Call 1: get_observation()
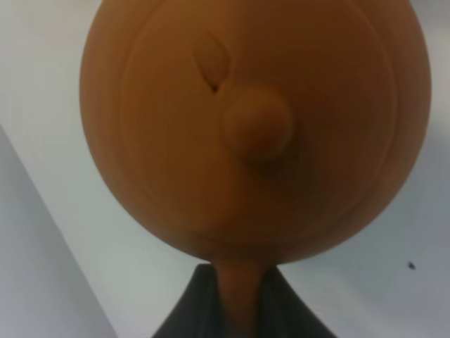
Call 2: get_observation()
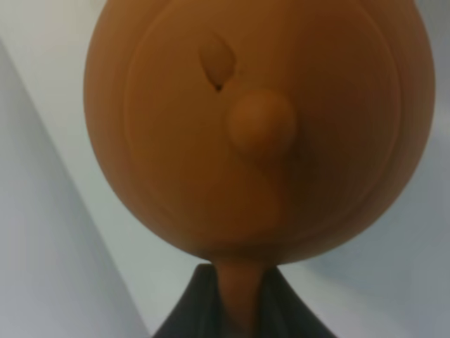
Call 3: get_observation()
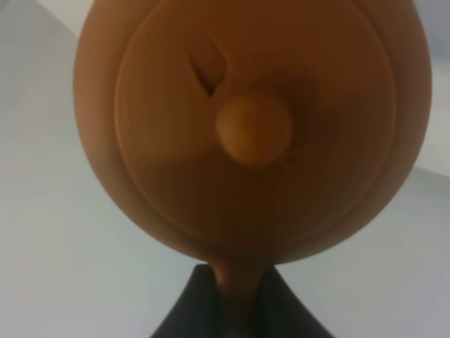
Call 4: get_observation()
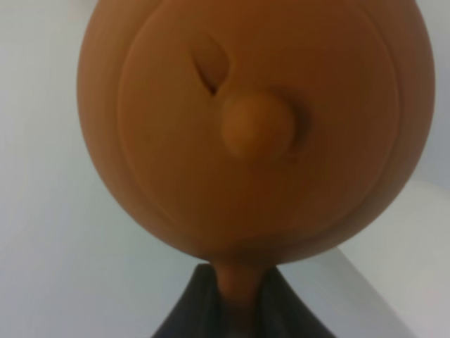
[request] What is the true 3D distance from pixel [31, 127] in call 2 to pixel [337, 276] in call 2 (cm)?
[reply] The real-world distance between pixel [31, 127] in call 2 and pixel [337, 276] in call 2 is approximately 27.4 cm.
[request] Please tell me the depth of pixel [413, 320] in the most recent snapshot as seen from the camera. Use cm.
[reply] The image puts pixel [413, 320] in the most recent snapshot at a depth of 34.3 cm.
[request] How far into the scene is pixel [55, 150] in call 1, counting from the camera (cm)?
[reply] The camera's distance to pixel [55, 150] in call 1 comes out to 30.9 cm.
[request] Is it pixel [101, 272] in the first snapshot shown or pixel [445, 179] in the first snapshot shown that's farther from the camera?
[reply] Between pixel [101, 272] in the first snapshot shown and pixel [445, 179] in the first snapshot shown, the one lying at greater depth is pixel [101, 272] in the first snapshot shown.
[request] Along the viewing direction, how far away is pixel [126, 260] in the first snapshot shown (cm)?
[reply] Pixel [126, 260] in the first snapshot shown sits 31.7 cm from the camera.
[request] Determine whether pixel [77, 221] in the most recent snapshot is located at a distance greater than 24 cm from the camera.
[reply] yep
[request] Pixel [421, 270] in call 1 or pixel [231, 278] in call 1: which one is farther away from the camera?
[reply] Between pixel [421, 270] in call 1 and pixel [231, 278] in call 1, the object deeper in the scene is pixel [421, 270] in call 1.
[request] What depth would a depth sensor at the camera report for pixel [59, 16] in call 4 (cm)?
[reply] The depth of pixel [59, 16] in call 4 is 37.7 cm.
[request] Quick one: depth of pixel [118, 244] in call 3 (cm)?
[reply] From the look of it, pixel [118, 244] in call 3 is 39.9 cm from the camera.
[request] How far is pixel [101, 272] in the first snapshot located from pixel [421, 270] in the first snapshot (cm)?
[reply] As the crow flies, pixel [101, 272] in the first snapshot to pixel [421, 270] in the first snapshot is 25.5 cm.
